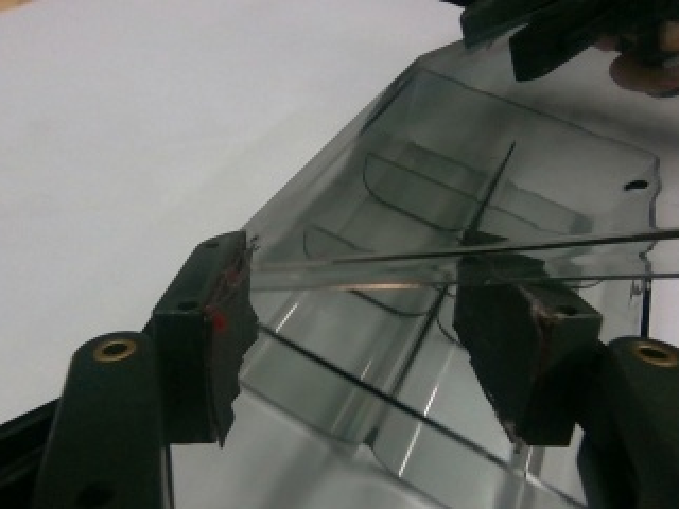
The spot at pixel column 633, row 289 or the spot at pixel column 60, row 308: which one is farther away from the camera? Reply in plain English.
Answer: Checking the spot at pixel column 633, row 289 against the spot at pixel column 60, row 308, the farther from the camera turns out to be the spot at pixel column 633, row 289.
The spot at pixel column 253, row 113 from the spot at pixel column 300, row 253, distance (metres)? Reply in plain English.
Answer: The estimated distance from the spot at pixel column 300, row 253 to the spot at pixel column 253, row 113 is 0.119 meters.
How far back from the lens is the spot at pixel column 179, row 261 (metres)? Reply in plain English.
Answer: The camera is separated from the spot at pixel column 179, row 261 by 0.196 meters.
Estimate the real-world distance between the spot at pixel column 633, row 289 and the spot at pixel column 179, row 261. Give it in metres. Reply in plain English.
Answer: Measured point to point, the spot at pixel column 633, row 289 and the spot at pixel column 179, row 261 are 0.210 meters apart.
